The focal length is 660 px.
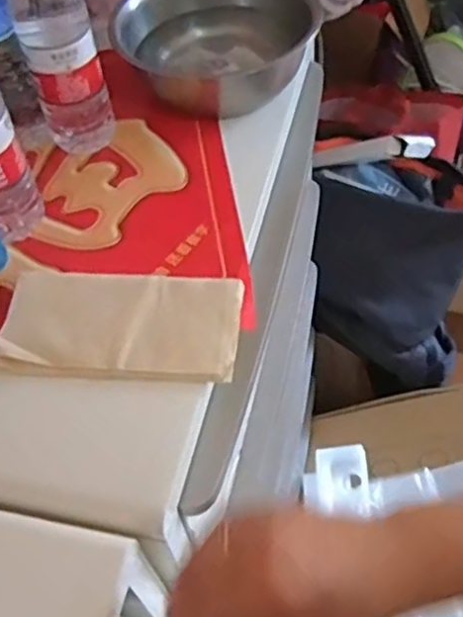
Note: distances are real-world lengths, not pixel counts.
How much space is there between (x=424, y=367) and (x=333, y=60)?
30.83 inches

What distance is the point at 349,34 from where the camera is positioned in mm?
1504

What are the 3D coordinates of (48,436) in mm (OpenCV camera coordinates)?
(-126, 88, 459)

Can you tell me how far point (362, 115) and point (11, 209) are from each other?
2.804 ft

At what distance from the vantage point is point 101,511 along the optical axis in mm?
441

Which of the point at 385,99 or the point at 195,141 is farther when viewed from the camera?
the point at 385,99

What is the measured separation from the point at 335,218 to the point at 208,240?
529 millimetres

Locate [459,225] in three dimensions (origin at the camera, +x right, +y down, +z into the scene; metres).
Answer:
(0.377, -0.136, 1.088)

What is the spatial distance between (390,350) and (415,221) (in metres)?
0.231

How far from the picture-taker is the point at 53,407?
18.55 inches

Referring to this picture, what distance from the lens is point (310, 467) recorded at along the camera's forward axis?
1180 millimetres

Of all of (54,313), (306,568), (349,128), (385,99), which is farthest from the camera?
(385,99)

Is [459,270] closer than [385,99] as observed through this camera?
Yes

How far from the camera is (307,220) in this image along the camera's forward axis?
3.088 ft

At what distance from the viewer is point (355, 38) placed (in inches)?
59.12

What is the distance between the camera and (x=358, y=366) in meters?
1.314

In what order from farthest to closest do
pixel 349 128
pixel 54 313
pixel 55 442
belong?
pixel 349 128 → pixel 54 313 → pixel 55 442

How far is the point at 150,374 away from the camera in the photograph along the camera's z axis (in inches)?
18.94

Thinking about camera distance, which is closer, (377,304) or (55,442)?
(55,442)

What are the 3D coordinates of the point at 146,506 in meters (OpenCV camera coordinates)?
(-0.056, 0.133, 0.445)

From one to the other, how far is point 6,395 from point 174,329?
0.129 meters

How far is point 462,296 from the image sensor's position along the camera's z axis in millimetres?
1370

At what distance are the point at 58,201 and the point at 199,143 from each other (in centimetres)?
14.6
